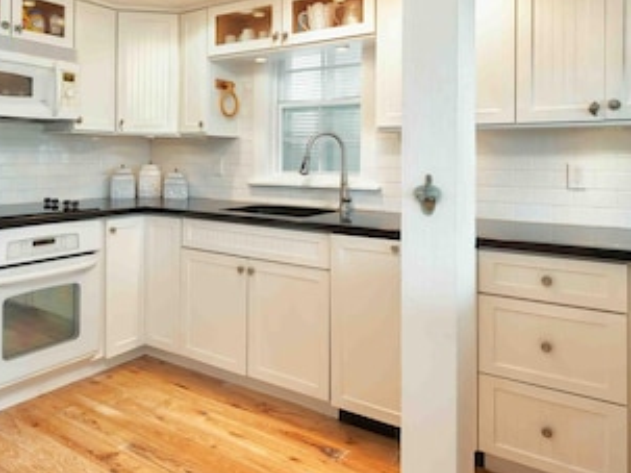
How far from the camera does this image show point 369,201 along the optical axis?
297cm

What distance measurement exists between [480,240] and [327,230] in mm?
623

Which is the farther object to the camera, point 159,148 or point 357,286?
point 159,148

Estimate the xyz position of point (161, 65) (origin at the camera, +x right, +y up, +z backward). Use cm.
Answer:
(-96, 106, -312)

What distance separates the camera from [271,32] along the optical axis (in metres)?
2.83

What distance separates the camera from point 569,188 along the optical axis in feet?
8.10

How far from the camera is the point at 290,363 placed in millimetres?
2623

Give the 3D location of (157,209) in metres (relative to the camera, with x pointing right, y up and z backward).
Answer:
(-0.89, 0.16, -2.91)

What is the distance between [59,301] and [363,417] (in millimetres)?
1534

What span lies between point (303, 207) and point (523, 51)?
141 cm

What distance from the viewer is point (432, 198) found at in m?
1.31

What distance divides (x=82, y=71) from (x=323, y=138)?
4.73 feet

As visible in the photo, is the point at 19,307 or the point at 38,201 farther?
the point at 38,201

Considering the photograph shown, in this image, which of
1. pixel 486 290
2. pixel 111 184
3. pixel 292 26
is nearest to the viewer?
pixel 486 290

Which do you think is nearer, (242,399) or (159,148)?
(242,399)

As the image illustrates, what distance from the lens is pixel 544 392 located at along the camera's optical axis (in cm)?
213

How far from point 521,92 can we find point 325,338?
1.33 meters

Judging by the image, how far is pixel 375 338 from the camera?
2390 millimetres

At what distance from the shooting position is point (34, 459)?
211 cm

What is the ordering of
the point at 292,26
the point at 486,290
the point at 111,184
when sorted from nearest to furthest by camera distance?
the point at 486,290, the point at 292,26, the point at 111,184

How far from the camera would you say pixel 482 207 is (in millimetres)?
2641

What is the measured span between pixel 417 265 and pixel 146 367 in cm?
218

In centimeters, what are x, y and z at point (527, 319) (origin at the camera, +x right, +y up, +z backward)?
(74, -28, -212)
